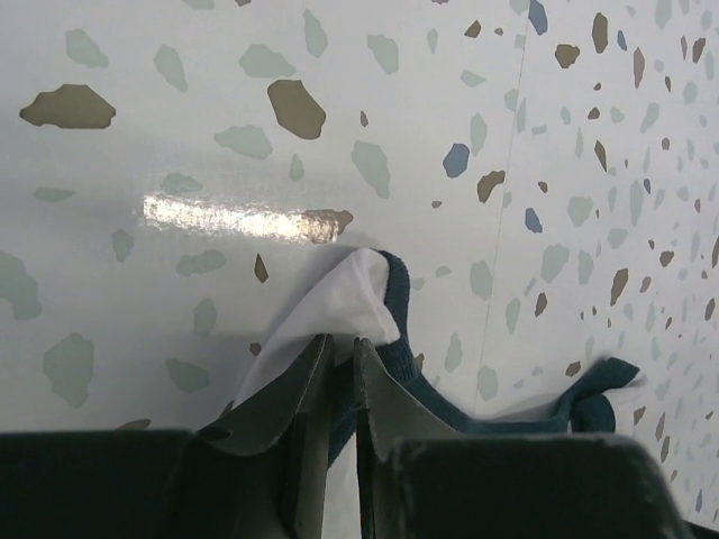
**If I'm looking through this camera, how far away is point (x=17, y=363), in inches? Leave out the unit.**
4.3

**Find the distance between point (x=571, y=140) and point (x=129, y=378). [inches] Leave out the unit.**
8.6

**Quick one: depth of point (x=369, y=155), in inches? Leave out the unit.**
6.2

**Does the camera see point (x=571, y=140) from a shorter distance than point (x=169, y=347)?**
No

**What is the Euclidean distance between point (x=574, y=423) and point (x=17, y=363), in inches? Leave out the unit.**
10.1

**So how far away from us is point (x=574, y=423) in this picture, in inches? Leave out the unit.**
9.7

